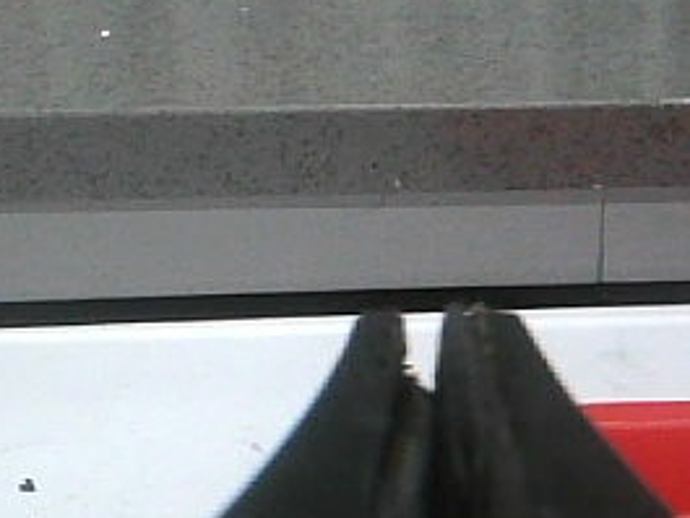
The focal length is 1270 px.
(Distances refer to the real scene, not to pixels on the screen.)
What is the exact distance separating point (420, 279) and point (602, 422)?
15.7cm

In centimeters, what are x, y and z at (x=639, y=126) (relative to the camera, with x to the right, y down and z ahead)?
(12.0, -5.4, 51.3)

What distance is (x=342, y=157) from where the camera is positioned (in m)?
0.521

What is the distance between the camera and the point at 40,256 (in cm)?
55.0

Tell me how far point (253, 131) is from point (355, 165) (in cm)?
4.3

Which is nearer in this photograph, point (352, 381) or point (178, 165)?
point (352, 381)

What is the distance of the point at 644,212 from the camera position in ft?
1.771

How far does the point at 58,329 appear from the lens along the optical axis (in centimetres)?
55.4

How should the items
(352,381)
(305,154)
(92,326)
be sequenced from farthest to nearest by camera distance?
(92,326)
(305,154)
(352,381)

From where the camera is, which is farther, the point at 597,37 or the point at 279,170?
the point at 597,37

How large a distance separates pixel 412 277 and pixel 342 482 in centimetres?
46.8

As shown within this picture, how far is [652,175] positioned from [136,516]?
9.55 inches

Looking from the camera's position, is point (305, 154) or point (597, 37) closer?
point (305, 154)

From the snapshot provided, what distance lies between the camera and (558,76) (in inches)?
21.22

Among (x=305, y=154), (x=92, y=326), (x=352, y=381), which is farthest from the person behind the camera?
(x=92, y=326)

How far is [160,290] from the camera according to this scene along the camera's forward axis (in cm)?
55.9

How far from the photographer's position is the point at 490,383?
0.341ft

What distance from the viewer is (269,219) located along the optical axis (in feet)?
1.773

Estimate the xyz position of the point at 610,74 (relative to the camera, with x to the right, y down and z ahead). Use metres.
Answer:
(0.115, -0.079, 0.541)

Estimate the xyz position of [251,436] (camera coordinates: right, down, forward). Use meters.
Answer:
(-0.033, 0.063, 0.477)

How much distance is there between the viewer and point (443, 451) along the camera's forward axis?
112mm

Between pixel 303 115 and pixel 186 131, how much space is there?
4.7 cm

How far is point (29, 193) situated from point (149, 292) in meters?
0.067
